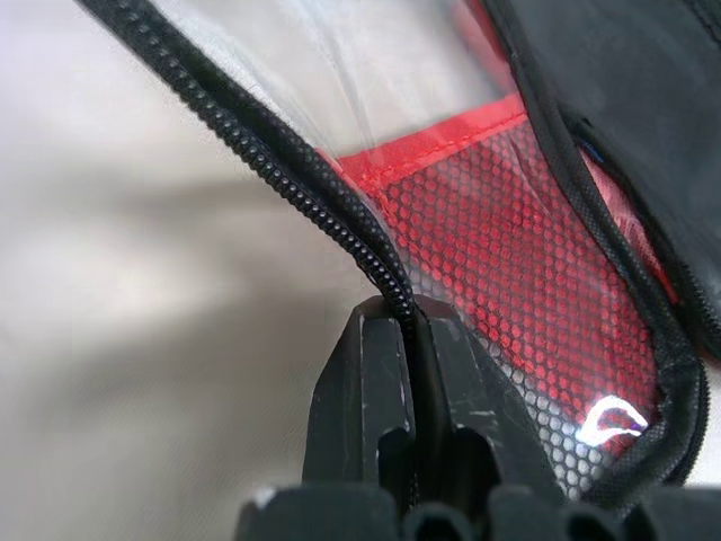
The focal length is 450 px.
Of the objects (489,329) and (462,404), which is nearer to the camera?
(462,404)

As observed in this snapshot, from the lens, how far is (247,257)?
110mm

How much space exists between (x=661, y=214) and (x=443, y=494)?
5.11 inches

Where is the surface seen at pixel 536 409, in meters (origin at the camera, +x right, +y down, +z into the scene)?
(0.042, 0.033, 0.105)

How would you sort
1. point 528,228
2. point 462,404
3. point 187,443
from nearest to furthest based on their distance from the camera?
point 462,404, point 187,443, point 528,228

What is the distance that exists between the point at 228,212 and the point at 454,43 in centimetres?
10.3

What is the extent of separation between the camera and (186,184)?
4.44 inches

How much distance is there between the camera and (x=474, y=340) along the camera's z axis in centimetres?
7.2

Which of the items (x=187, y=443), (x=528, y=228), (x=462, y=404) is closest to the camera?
(x=462, y=404)

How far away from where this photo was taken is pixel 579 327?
11.6 cm

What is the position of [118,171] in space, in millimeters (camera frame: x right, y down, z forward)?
(-60, -25, 110)

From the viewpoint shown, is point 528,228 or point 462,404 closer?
point 462,404

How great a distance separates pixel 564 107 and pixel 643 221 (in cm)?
4.9

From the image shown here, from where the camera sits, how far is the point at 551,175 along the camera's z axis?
0.137 m

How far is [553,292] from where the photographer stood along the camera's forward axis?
118 millimetres

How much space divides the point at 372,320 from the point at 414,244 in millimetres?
42

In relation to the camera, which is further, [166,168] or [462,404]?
[166,168]

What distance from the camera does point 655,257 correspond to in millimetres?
137

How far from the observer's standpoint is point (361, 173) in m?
0.117

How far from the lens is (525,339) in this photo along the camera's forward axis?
0.364ft

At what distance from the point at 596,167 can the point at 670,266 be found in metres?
0.039

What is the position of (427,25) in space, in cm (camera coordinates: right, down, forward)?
(2.5, -9.1, 16.2)
